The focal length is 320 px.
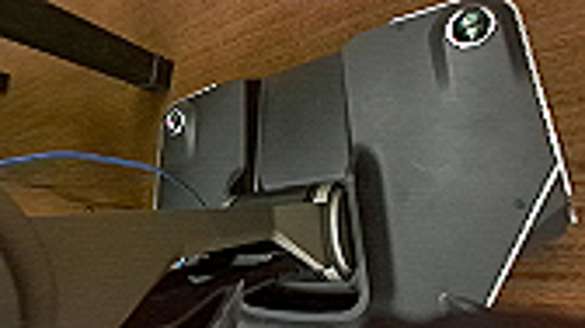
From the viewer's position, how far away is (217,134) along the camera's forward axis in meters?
0.59

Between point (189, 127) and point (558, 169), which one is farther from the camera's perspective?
point (189, 127)

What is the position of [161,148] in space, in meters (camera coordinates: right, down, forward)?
(-0.270, -0.032, 0.656)

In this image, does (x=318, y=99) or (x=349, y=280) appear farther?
(x=318, y=99)

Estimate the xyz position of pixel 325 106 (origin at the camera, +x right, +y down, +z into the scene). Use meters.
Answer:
(0.057, -0.096, 0.528)

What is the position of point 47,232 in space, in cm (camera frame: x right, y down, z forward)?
(-10.1, 2.8, 13.0)

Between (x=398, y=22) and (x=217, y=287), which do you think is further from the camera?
(x=398, y=22)

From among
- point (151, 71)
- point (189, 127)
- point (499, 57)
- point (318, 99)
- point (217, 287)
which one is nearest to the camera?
point (217, 287)

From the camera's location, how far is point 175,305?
0.690ft

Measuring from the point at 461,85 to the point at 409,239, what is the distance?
20.6 cm

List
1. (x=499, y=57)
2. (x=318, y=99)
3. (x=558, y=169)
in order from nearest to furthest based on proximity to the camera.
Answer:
(x=558, y=169) < (x=499, y=57) < (x=318, y=99)

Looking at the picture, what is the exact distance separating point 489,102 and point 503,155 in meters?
0.07

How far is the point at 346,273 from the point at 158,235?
25.0 centimetres

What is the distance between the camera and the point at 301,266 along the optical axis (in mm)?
336

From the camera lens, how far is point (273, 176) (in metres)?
0.54

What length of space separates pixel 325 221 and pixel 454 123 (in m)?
0.21

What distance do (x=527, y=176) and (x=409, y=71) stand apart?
0.19m

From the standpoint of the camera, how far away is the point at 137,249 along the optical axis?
17.2 centimetres

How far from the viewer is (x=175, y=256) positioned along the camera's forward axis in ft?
0.64

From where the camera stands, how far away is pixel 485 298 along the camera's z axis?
1.137 ft

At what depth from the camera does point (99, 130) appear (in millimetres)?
981

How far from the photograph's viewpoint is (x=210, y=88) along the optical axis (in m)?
0.62

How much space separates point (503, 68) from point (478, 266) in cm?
23.9
